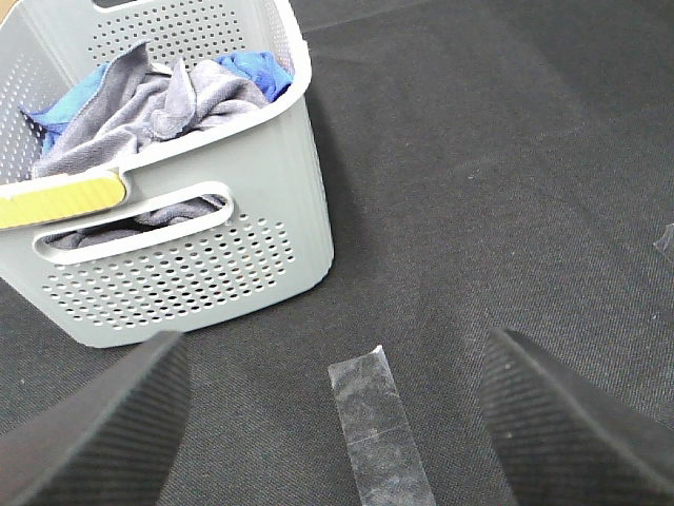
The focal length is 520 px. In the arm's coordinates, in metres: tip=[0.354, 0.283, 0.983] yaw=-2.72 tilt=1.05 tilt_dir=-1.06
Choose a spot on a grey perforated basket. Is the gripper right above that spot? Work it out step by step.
Grey perforated basket: at (212, 264)
Spot straight below the gripper: below the picture
Offset right in the picture ≈ -0.107 m
Offset up in the picture ≈ 0.158 m
Picture right, in the arm's axes = (cos(yaw), sin(yaw)) = (cos(-2.72), sin(-2.72)) = (-0.912, -0.409)
Picture up, in the arm's axes = (-sin(yaw), cos(yaw)) = (0.409, -0.912)
Move = offset right · picture right + offset up · picture up = -0.107 · (-0.912, -0.409) + 0.158 · (0.409, -0.912) = (0.162, -0.100) m
Goal = tip + move = (0.354, 0.283) + (0.162, -0.100) = (0.516, 0.183) m
Length of the move = √(0.162² + (-0.100)²) = 0.190 m
Lined up (within 0.02 m)? 0.190 ≥ 0.02, so no
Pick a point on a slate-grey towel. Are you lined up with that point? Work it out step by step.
Slate-grey towel: at (125, 111)
Spot straight below the gripper: below the picture
Offset right in the picture ≈ -0.201 m
Offset up in the picture ≈ 0.312 m
Picture right, in the arm's axes = (cos(yaw), sin(yaw)) = (cos(-2.72), sin(-2.72)) = (-0.912, -0.409)
Picture up, in the arm's axes = (-sin(yaw), cos(yaw)) = (0.409, -0.912)
Move = offset right · picture right + offset up · picture up = -0.201 · (-0.912, -0.409) + 0.312 · (0.409, -0.912) = (0.311, -0.202) m
Goal = tip + move = (0.354, 0.283) + (0.311, -0.202) = (0.665, 0.081) m
Length of the move = √(0.311² + (-0.202)²) = 0.371 m
Lined up (within 0.02 m)? 0.371 ≥ 0.02, so no
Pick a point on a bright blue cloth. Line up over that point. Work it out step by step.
Bright blue cloth: at (253, 70)
Spot straight below the gripper: below the picture
Offset right in the picture ≈ -0.101 m
Offset up in the picture ≈ 0.386 m
Picture right, in the arm's axes = (cos(yaw), sin(yaw)) = (cos(-2.72), sin(-2.72)) = (-0.912, -0.409)
Picture up, in the arm's axes = (-sin(yaw), cos(yaw)) = (0.409, -0.912)
Move = offset right · picture right + offset up · picture up = -0.101 · (-0.912, -0.409) + 0.386 · (0.409, -0.912) = (0.250, -0.311) m
Goal = tip + move = (0.354, 0.283) + (0.250, -0.311) = (0.604, -0.028) m
Length of the move = √(0.250² + (-0.311)²) = 0.399 m
Lined up before moving (within 0.02 m)? 0.399 ≥ 0.02, so no
